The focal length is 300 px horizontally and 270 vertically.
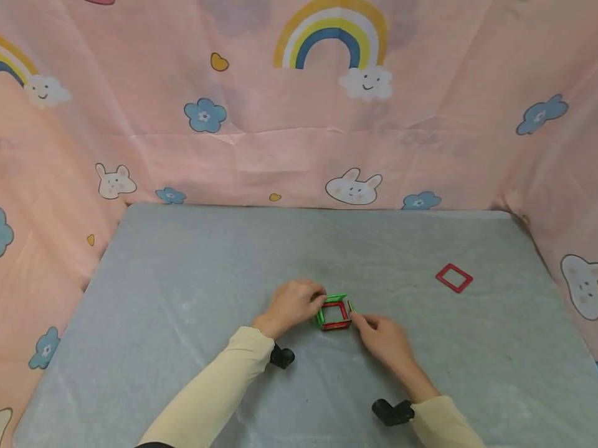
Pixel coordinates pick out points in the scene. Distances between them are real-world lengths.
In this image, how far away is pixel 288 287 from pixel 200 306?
0.221 metres

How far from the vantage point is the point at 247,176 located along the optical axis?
70.5cm

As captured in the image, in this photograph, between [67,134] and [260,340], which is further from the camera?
[67,134]

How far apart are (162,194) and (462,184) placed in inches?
28.75

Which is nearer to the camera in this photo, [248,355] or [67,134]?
[248,355]

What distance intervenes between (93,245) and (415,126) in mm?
769

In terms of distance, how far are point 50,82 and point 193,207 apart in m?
0.413

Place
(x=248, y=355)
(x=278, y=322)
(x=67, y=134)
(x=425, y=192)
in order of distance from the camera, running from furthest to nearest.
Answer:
1. (x=425, y=192)
2. (x=67, y=134)
3. (x=278, y=322)
4. (x=248, y=355)

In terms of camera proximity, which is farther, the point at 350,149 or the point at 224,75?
the point at 350,149

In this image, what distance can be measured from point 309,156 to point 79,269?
22.95 inches

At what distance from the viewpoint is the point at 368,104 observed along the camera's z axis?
573 millimetres

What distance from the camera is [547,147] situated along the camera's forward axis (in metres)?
0.629

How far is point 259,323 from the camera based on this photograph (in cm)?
48.9

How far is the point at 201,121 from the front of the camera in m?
0.604

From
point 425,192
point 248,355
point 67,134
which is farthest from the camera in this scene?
point 425,192

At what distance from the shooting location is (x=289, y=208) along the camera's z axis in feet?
2.576

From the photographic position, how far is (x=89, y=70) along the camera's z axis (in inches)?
20.59

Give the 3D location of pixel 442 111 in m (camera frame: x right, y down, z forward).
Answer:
(0.262, -0.229, 0.587)

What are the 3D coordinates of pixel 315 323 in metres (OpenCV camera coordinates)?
(0.032, 0.223, 0.613)

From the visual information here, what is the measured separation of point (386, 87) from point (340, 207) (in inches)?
12.56

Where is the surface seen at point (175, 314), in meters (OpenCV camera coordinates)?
(-0.263, 0.213, 0.614)

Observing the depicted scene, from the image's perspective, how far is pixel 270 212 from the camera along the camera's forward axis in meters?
0.782

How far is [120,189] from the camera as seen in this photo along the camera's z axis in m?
0.762
